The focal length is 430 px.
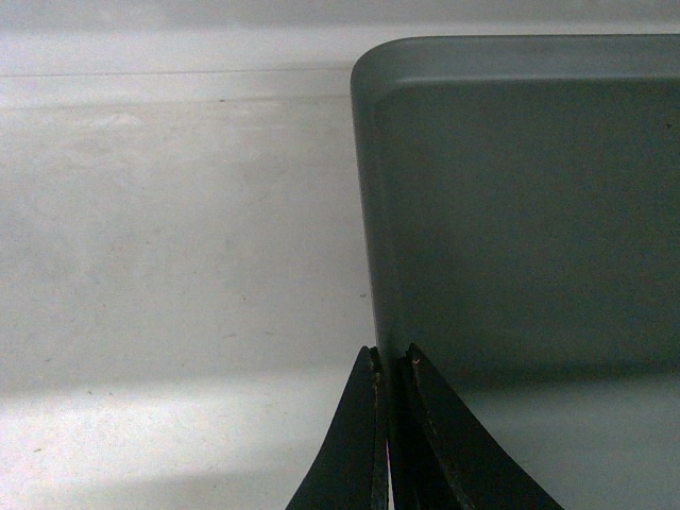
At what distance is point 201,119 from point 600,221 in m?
0.261

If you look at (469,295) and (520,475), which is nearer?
(520,475)

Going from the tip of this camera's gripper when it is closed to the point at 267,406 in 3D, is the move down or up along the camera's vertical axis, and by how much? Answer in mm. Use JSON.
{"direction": "down", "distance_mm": 38}

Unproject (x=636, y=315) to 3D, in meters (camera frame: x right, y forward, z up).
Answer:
(0.078, 0.114, -0.014)

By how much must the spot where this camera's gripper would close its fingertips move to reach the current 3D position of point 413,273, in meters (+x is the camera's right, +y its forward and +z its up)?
(0.010, 0.024, 0.020)

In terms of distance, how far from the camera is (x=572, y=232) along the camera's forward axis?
0.136 m

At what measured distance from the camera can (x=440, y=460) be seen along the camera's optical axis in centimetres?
7.1

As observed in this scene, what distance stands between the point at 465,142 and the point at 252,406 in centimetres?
13.6

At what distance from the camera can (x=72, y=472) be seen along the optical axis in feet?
0.531

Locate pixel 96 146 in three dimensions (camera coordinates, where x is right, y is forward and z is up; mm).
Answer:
(-167, 282, 78)

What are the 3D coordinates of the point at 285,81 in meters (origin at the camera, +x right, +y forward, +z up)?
(-0.045, 0.308, 0.132)

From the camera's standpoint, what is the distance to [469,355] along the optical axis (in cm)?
11.0

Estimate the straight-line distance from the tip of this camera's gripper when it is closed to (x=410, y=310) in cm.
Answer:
2.1

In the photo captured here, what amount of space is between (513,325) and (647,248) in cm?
5.7

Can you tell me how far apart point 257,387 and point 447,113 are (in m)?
0.139

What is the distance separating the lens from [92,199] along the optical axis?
0.250 metres

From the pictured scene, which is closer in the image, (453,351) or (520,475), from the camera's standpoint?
(520,475)

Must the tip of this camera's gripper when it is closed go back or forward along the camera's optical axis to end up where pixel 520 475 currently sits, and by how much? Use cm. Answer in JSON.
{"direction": "back", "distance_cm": 3.7}

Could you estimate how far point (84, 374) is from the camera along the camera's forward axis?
0.609 feet

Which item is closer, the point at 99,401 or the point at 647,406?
the point at 647,406

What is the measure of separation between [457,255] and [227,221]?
15.2 centimetres

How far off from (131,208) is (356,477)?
0.231m

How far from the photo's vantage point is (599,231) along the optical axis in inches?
5.36

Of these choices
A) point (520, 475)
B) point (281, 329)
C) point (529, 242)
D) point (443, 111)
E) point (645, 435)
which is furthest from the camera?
point (281, 329)

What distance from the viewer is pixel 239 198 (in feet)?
0.830

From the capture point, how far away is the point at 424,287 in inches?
4.77

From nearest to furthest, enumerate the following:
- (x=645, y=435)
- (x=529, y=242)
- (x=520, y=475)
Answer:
(x=520, y=475), (x=645, y=435), (x=529, y=242)
